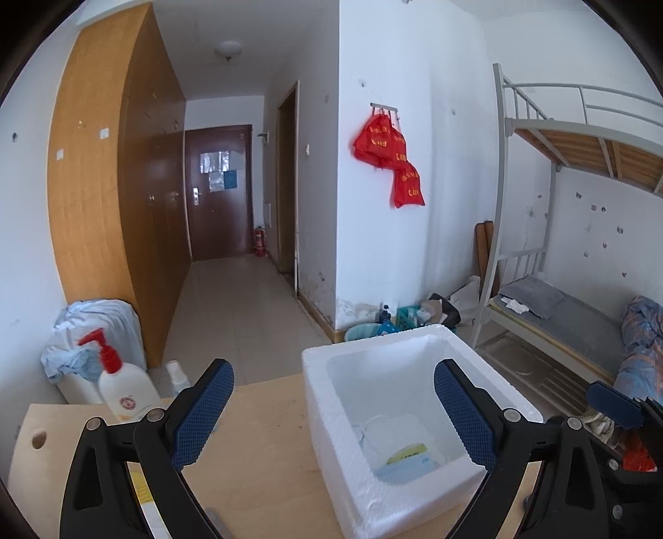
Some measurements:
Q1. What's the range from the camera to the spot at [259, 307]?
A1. About 223.3 centimeters.

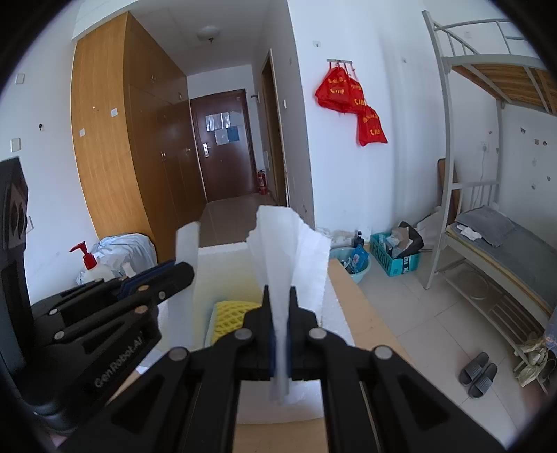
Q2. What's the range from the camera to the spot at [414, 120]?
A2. About 133.2 centimeters.

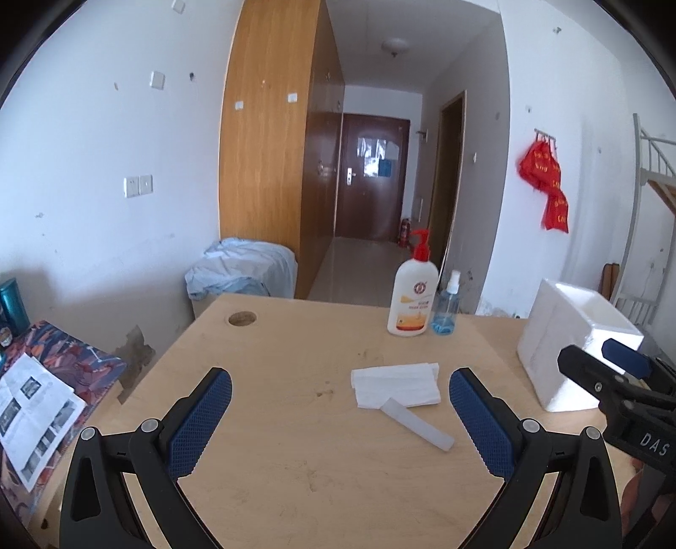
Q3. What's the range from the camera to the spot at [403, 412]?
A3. About 30.4 centimeters.

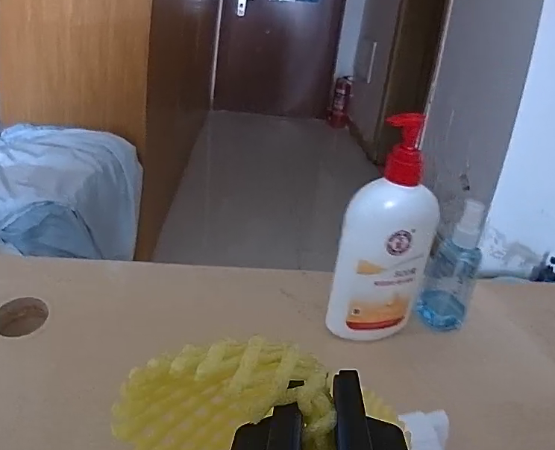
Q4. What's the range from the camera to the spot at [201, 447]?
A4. About 11.9 centimeters.

